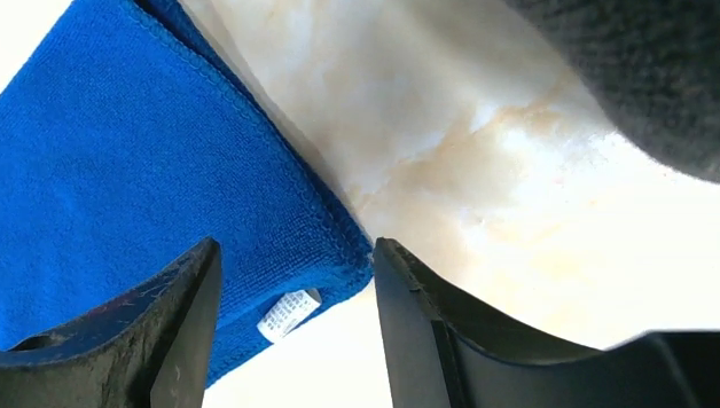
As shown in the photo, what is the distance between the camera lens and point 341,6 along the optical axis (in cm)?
15.9

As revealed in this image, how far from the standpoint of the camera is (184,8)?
16.6 cm

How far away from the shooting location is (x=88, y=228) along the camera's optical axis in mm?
198

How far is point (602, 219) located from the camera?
0.162 m

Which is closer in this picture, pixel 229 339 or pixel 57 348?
pixel 57 348

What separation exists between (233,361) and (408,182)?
0.103 meters

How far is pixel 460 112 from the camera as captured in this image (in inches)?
6.34

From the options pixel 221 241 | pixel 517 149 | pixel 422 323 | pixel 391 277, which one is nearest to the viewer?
pixel 422 323

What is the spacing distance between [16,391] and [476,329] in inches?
2.52

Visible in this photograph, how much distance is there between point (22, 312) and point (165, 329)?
0.179 meters

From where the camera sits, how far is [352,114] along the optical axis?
16.7 centimetres

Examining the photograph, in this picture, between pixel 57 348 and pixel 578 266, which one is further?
pixel 578 266

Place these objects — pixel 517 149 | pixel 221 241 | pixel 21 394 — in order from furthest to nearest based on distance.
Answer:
pixel 221 241 → pixel 517 149 → pixel 21 394

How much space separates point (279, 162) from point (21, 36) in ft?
0.398

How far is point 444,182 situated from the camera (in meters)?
0.168

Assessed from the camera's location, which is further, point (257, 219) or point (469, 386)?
point (257, 219)

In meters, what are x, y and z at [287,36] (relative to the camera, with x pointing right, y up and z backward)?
(-0.025, 0.057, -0.164)

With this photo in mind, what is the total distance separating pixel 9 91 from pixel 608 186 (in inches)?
8.75

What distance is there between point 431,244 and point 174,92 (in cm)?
10.6

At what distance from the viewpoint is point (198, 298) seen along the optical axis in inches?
4.46

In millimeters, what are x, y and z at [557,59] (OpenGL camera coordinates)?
(59, 44, -152)

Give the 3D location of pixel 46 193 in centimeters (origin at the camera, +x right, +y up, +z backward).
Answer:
(-13.2, 0.4, -19.6)

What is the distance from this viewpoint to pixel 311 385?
0.200 m
